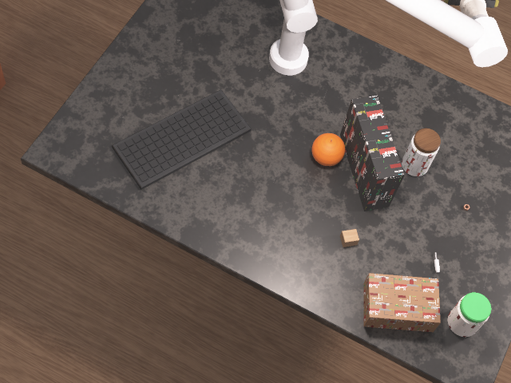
Measured point to point, the box at x=371, y=153 and the block at x=349, y=238 are 0.20 metres apart.
Measured from the camera, the jar at x=469, y=314 is 1.84 metres away.
The distance between the camera and the spot at pixel x=138, y=230 comes out to 2.66 metres.
The block at x=349, y=238 is at a depth of 1.98 metres.
